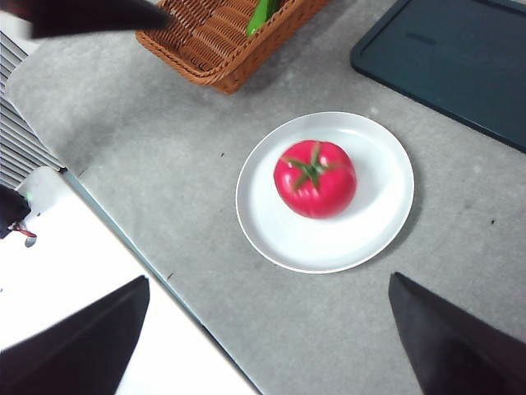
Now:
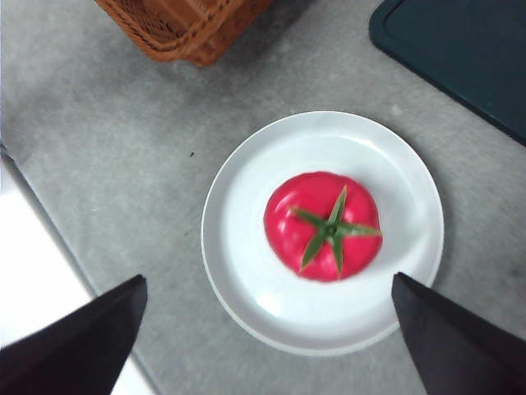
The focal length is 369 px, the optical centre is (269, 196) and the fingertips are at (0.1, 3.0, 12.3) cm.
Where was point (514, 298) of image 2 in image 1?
[469, 223]
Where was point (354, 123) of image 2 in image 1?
[342, 118]
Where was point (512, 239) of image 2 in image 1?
[463, 185]
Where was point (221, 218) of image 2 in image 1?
[249, 194]
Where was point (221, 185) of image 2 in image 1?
[248, 170]
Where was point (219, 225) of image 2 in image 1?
[248, 199]
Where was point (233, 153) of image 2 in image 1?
[256, 147]
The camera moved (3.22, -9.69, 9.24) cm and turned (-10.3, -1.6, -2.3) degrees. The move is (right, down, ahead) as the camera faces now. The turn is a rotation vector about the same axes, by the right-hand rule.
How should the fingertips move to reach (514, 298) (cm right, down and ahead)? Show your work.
In image 1: (469, 223)
Lens distortion: small
Without the rotation = (469, 223) rotated by (10.3, 1.6, 2.3) degrees = (483, 165)
Parallax in y = 165 - 298 = -133 px
Pixels from centre = 165 - 196 = -31 px
Depth = (focal length * move down - pixels from centre * move ahead) / parallax = (369 * (-9.69) - (-31) * 9.24) / (-133) = (-3575.61 - (-286.44)) / (-133) = -3289.17 / (-133) = 24.7 cm
Right of the camera ~ 16.2 cm
Down from the camera ~ 6.8 cm
From the fingertips = (right, down, depth) - fingertips = (16.2, 6.8, 24.7) - (0.1, 3.0, 12.3) = (16.1, 3.8, 12.4) cm
Between the fingers? no
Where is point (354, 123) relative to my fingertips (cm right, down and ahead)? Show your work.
In image 1: (342, 118)
Lens distortion: small
Without the rotation = (342, 118) rotated by (10.3, 1.6, 2.3) degrees = (362, 48)
Parallax in y = 48 - 123 = -75 px
Pixels from centre = 48 - 196 = -148 px
Depth = (focal length * move down - pixels from centre * move ahead) / parallax = (369 * (-9.69) - (-148) * 9.24) / (-75) = (-3575.61 - (-1367.52)) / (-75) = -2208.09 / (-75) = 29.4 cm
Right of the camera = (x - centre x) * depth / focal length = (354 - 269) * 29.4 / 369 = 6.8 cm
Down from the camera = (y - centre y) * depth / focal length = (123 - 196) * 29.4 / 369 = -5.8 cm
From the fingertips = (right, down, depth) - fingertips = (6.8, -5.8, 29.4) - (0.1, 3.0, 12.3) = (6.7, -8.8, 17.1) cm
Between the fingers? no
